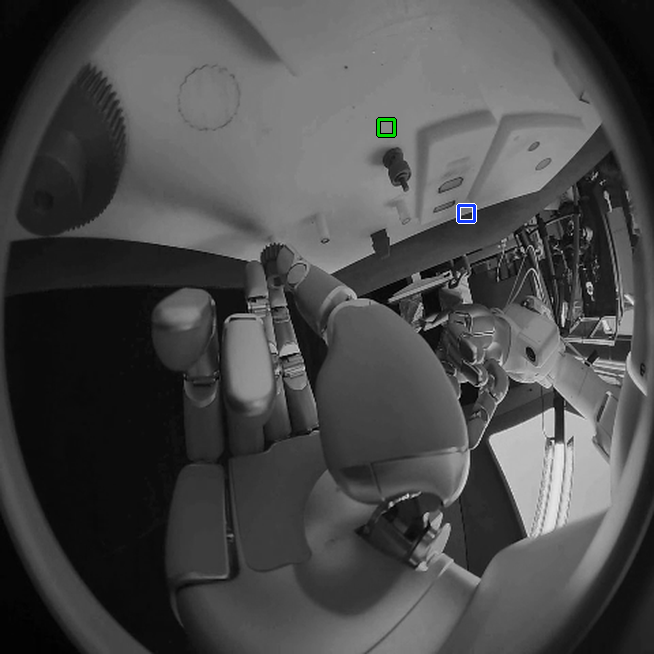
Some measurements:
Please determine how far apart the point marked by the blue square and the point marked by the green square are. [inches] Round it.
roughly 8 in

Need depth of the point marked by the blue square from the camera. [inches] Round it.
roughly 7 in

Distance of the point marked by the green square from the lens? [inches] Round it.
roughly 3 in

